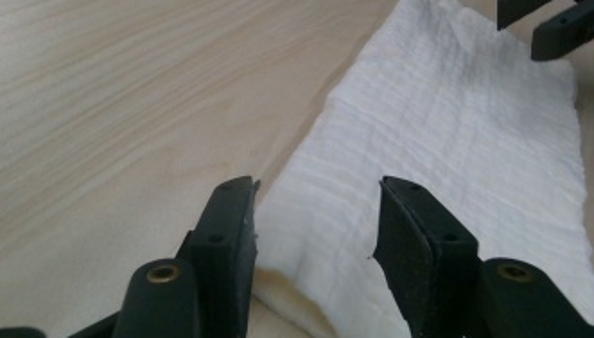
Guess how far the spot at 481,213 is from the lens. (in metres) Answer in JSON.
=> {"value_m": 0.196}
Okay, the spot at 433,241 versus the spot at 286,329: which one's closer to the camera? Answer in JSON.
=> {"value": "spot at 433,241"}
Compute the depth of the spot at 345,337 in camera coordinates. (in metres) Answer in JSON.
=> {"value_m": 0.133}
how far apart the spot at 345,337 and the spot at 162,191
(in metres) Answer in JSON.
=> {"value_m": 0.085}
